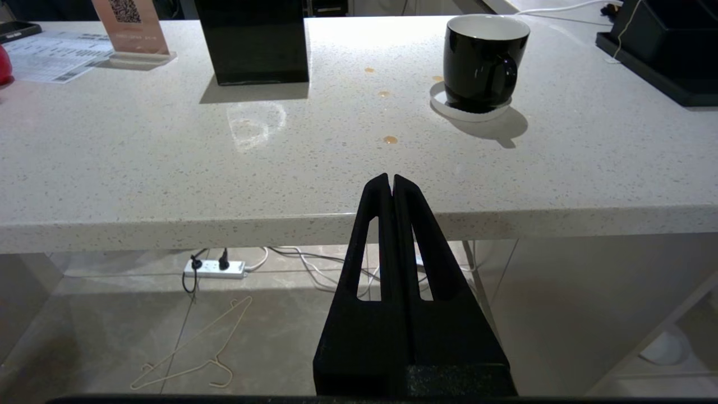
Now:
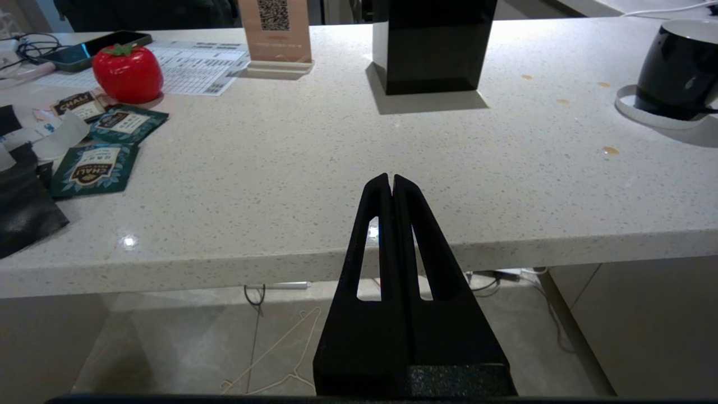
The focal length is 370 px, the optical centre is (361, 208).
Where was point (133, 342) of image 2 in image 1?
[67, 325]
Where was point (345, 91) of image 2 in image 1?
[184, 81]
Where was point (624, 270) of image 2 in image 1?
[525, 267]
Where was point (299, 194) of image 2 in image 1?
[67, 173]
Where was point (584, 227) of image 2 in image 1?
[304, 209]
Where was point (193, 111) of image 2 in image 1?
[29, 97]
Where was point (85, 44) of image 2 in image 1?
out of view
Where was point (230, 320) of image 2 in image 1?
[163, 307]
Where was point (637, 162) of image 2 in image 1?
[407, 151]
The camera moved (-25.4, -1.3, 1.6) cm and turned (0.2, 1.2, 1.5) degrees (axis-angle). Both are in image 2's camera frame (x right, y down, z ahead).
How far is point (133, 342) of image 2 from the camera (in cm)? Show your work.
Same point in image 1: (67, 325)
Lens distortion: small
With the camera's turn undone = (67, 325) rotated by (-0.2, -1.2, -1.5) degrees = (57, 336)
Disparity in x = 57 - 133 = -76 px
Pixels from centre = 57 - 361 = -304 px
Depth = (focal length * move right - pixels from centre * move ahead) / disparity = (370 * (-25.4) - (-304) * 1.6) / (-76) = (-9398 - (-486.4)) / (-76) = -8911.6 / (-76) = 117.3 cm
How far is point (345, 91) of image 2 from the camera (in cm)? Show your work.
Same point in image 1: (184, 81)
Lens distortion: small
With the camera's turn undone = (184, 81) rotated by (-0.2, -1.2, -1.5) degrees = (171, 86)
Disparity in x = 171 - 345 = -174 px
Pixels from centre = 171 - 361 = -190 px
Depth = (focal length * move right - pixels from centre * move ahead) / disparity = (370 * (-25.4) - (-190) * 1.6) / (-174) = (-9398 - (-304)) / (-174) = -9094 / (-174) = 52.3 cm
